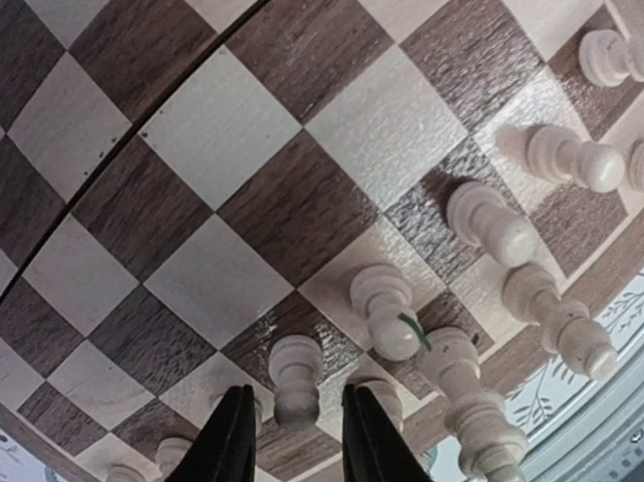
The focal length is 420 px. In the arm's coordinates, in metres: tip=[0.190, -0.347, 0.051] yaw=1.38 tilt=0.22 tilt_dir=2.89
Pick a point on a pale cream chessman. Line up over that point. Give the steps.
Pale cream chessman: at (572, 335)
Where the gripper would land: (299, 403)
Error right in the picture: about 0.064 m
Error up in the picture: about 0.021 m
Picture right, in the arm's axes = (cos(yaw), sin(yaw)) = (cos(1.38), sin(1.38)) = (0.190, 0.982)
Picture up, in the arm's axes = (-sin(yaw), cos(yaw)) = (-0.982, 0.190)
Move = error right * picture right + error up * picture up = 0.064 * (0.190, 0.982) + 0.021 * (-0.982, 0.190) = (-0.008, 0.067) m
New position = tip + move = (0.190, -0.347) + (-0.008, 0.067) = (0.182, -0.280) m
Distance to move = sqrt((-0.008)^2 + 0.067^2) = 0.067 m
Lined up to begin with (within 0.02 m)? 0.067 >= 0.02, so no
